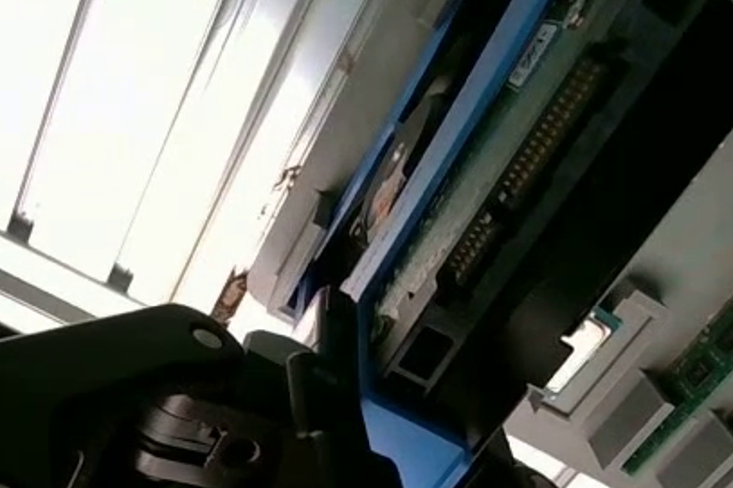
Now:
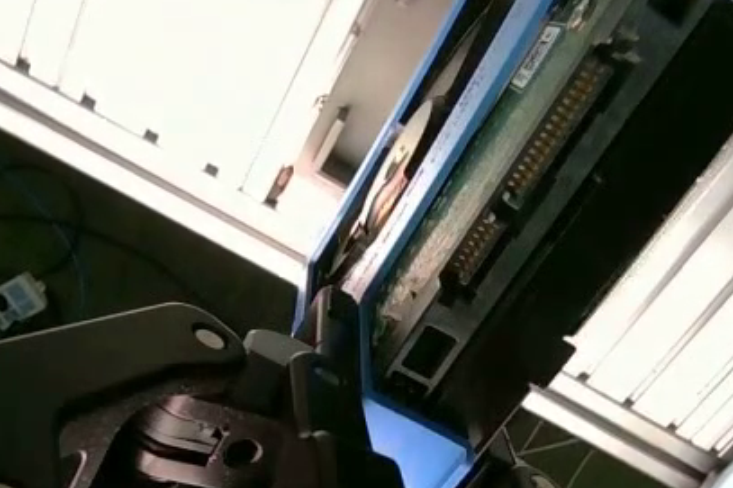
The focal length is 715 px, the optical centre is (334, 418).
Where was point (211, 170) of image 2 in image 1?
[127, 279]
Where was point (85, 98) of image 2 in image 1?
out of view
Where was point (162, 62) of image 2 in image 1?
[33, 114]
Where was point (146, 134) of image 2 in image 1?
[17, 225]
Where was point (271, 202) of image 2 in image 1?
hidden
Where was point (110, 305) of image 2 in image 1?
hidden
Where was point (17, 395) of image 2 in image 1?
on the gripper
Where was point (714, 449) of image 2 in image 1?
out of view
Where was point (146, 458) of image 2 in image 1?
moved
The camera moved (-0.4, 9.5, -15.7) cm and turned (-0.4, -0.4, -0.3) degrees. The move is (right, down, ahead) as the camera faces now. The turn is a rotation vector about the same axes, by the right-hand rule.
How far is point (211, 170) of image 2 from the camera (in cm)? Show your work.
Match in image 1: (127, 279)
Lens distortion: small
Without the rotation = (127, 279) rotated by (0.4, 0.4, 0.3) degrees = (133, 273)
Parallax in y = 273 - 170 = 103 px
Pixels from centre = 273 - 418 = -145 px
Depth = (focal length · move down - pixels from centre · move ahead) / parallax = (715 · 9.5 - (-145) · (-15.7)) / 103 = (6792.5 - 2276.5) / 103 = 4516 / 103 = 43.8 cm
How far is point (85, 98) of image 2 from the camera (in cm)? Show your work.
Match in image 1: out of view, so can't triangulate
Depth by eye ≈ 41.2 cm
